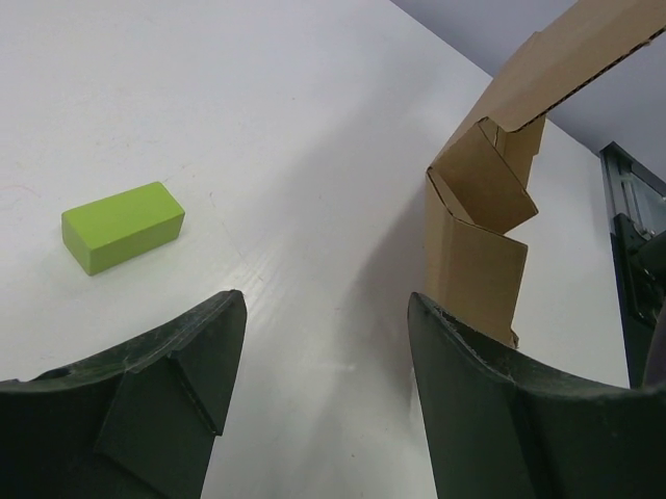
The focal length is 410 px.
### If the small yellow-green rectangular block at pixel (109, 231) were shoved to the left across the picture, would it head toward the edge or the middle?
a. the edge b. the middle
a

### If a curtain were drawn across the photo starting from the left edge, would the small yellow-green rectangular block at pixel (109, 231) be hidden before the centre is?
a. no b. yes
b

